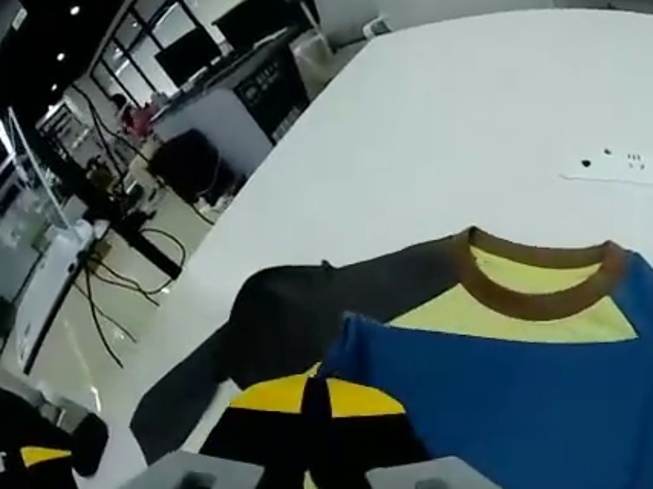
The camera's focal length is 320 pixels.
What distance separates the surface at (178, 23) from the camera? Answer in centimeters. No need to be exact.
Looks like 315 centimeters.
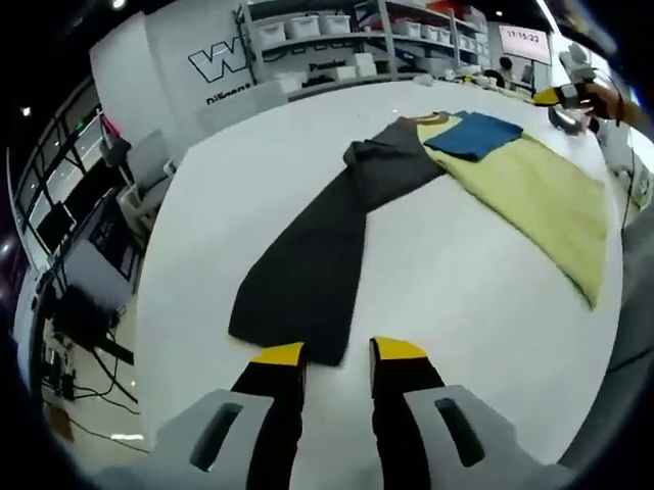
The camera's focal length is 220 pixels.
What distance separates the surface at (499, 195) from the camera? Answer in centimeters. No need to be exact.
Looks like 19 centimeters.
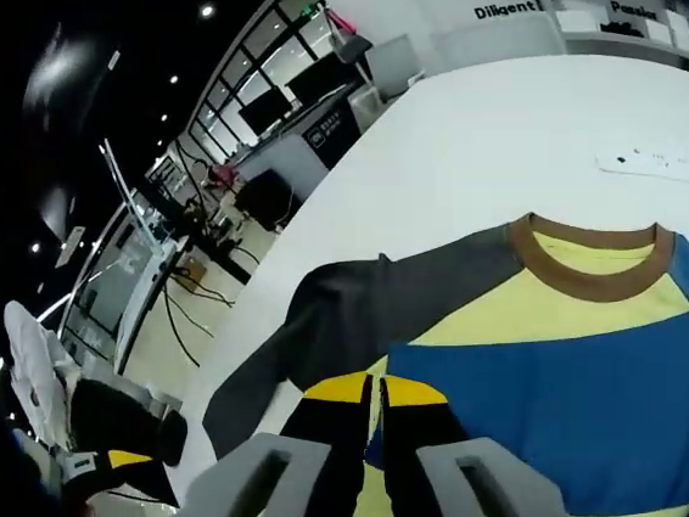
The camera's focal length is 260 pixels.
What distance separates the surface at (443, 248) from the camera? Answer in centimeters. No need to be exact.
Looks like 21 centimeters.
